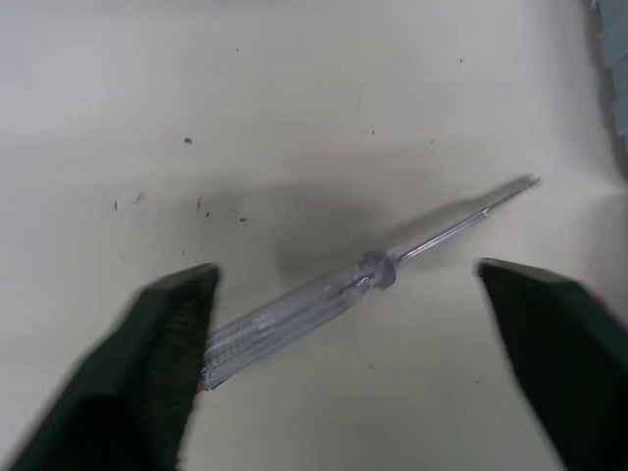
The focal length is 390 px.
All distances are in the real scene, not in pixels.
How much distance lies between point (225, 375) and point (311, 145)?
0.08m

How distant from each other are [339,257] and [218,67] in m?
0.08

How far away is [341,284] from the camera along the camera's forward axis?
0.409 ft

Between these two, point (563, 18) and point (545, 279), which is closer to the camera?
point (545, 279)

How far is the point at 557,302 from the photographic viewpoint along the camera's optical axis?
0.07 meters

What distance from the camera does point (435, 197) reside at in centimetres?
13.3

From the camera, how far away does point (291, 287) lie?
125mm

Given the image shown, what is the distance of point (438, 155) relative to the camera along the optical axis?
0.445ft

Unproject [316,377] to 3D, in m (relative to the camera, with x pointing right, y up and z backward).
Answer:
(0.000, -0.043, -0.119)

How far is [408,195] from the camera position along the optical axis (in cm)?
13.3

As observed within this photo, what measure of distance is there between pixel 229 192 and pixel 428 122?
0.07 meters

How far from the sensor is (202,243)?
12.4 centimetres

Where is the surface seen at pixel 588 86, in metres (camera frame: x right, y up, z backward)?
(0.101, 0.056, -0.142)

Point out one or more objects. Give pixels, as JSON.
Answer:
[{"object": "clear screwdriver", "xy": [325, 298]}]

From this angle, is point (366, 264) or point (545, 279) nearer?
point (545, 279)

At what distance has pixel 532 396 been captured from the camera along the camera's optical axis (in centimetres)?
7.8

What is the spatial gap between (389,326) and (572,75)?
11.6 cm
